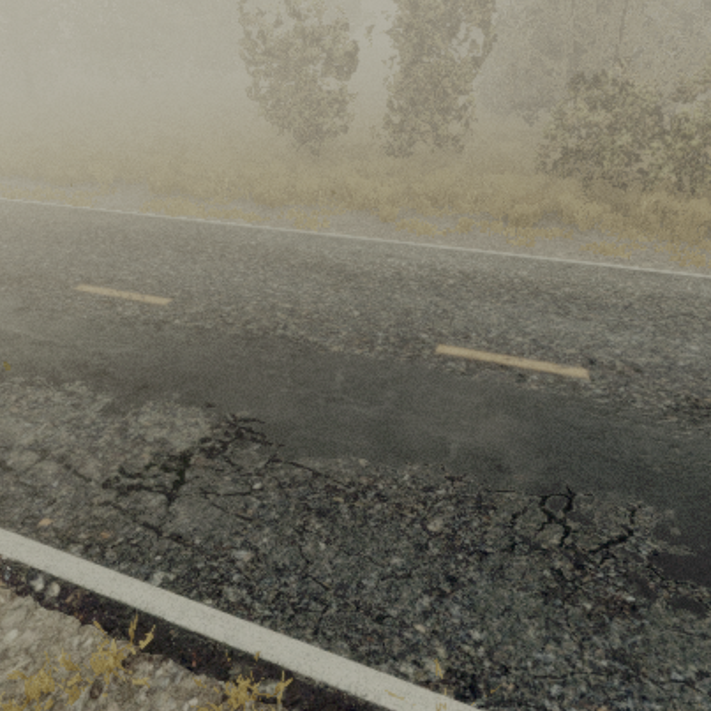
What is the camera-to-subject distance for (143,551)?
153 inches

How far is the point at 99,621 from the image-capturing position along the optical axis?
353cm

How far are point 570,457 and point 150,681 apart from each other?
3444 mm

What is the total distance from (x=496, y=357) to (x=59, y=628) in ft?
14.9

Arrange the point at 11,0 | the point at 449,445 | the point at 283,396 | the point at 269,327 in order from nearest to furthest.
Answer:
the point at 449,445, the point at 283,396, the point at 269,327, the point at 11,0

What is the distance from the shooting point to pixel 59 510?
165 inches

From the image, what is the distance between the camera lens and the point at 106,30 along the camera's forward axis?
2587 centimetres

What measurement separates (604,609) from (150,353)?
188 inches

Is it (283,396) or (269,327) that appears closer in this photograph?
(283,396)

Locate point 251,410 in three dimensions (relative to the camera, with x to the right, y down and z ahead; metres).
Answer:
(-0.98, 0.51, 5.21)

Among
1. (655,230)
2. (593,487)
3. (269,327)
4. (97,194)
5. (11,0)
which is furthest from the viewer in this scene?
(11,0)

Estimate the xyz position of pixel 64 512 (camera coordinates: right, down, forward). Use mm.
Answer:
(-2215, 1190, 4168)

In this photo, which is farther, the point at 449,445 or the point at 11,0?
the point at 11,0

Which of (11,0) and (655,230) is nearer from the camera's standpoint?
(655,230)

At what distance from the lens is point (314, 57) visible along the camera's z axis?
1373 centimetres

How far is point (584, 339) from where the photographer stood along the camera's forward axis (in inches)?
253

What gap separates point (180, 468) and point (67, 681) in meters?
1.69

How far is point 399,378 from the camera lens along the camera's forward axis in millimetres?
5678

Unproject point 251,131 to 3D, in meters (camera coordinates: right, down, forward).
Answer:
(-3.65, -7.81, 19.36)

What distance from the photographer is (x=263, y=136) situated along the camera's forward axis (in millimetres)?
18232

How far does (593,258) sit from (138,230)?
307 inches

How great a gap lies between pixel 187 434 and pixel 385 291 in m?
3.57

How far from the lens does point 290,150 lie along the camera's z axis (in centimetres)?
1639
